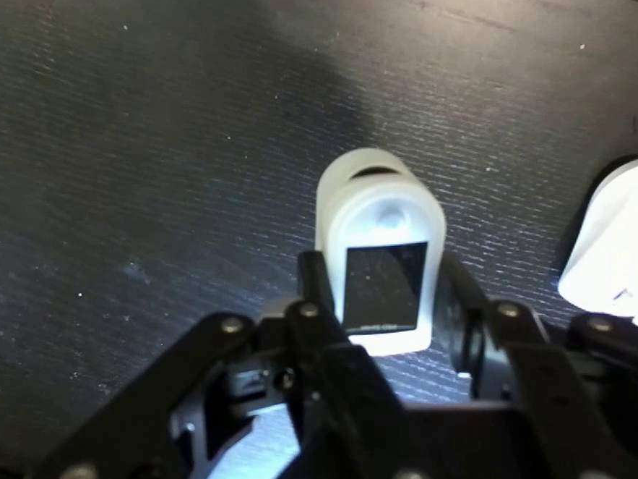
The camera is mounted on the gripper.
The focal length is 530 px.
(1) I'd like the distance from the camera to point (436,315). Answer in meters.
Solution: From the lens, point (436,315) is about 0.174 m away.
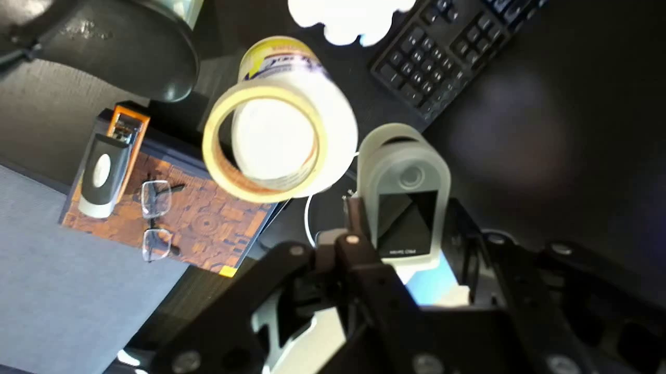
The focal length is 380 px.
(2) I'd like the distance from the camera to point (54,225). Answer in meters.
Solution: From the lens, point (54,225) is about 0.849 m away.
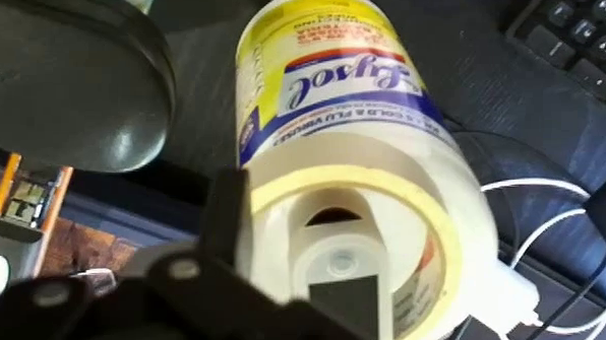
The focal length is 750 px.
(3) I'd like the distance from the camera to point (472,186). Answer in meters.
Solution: From the lens, point (472,186) is about 0.292 m away.
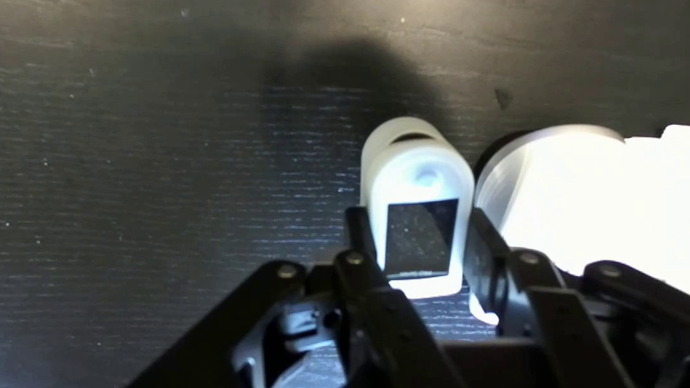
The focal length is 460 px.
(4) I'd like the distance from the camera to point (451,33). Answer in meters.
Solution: From the lens, point (451,33) is about 0.188 m away.
